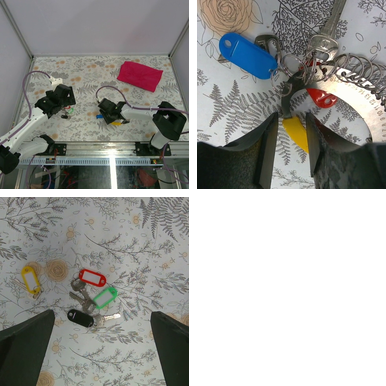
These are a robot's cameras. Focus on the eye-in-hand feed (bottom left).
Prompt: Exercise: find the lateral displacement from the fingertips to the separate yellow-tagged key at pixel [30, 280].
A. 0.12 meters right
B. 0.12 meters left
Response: B. 0.12 meters left

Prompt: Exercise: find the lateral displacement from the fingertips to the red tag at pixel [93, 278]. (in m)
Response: 0.02 meters left

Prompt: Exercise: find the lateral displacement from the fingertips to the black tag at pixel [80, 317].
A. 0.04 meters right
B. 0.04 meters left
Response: B. 0.04 meters left

